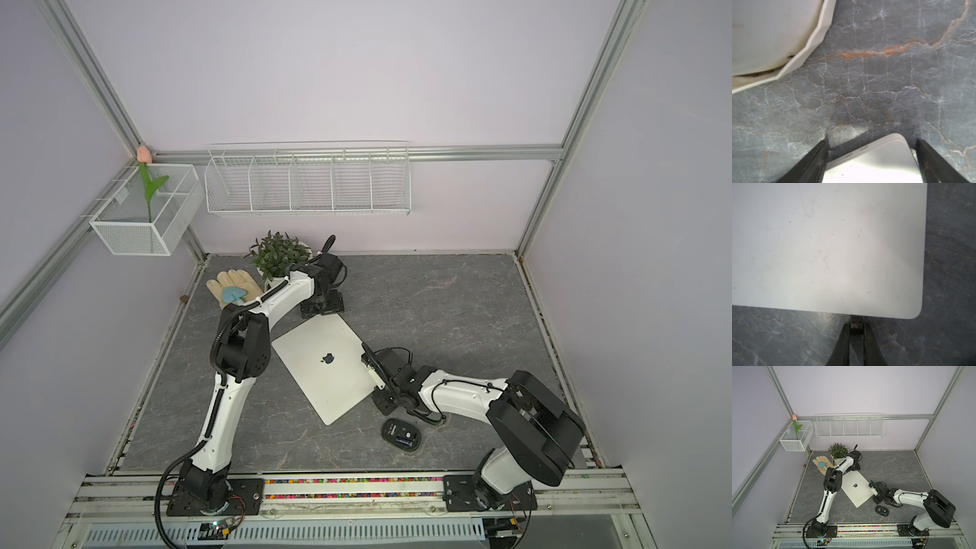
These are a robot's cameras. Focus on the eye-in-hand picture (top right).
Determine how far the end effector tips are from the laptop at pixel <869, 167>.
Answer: Estimated at 0.6 inches.
